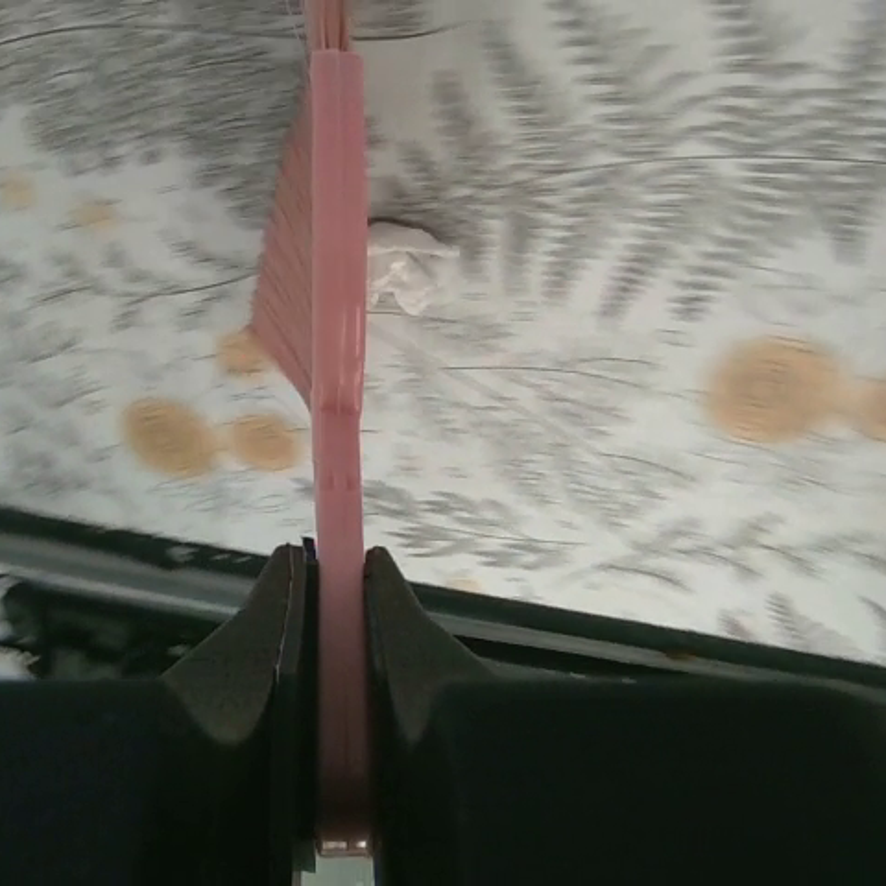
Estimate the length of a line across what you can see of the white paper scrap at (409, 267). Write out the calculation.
Real size: about 2.7 cm
Edges: (405, 312), (413, 228)
Size in pixels = sqrt((413 - 405)^2 + (312 - 228)^2) = 84 px
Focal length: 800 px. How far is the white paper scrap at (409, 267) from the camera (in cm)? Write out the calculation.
Depth = focal length * real size / size in pixels = 800 * 2.7 / 84 = 25.7 cm
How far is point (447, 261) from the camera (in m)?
0.247
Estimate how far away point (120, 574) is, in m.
0.381
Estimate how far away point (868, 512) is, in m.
0.269
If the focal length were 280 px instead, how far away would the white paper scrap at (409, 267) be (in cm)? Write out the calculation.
Depth = focal length * real size / size in pixels = 280 * 2.7 / 84 = 9.0 cm
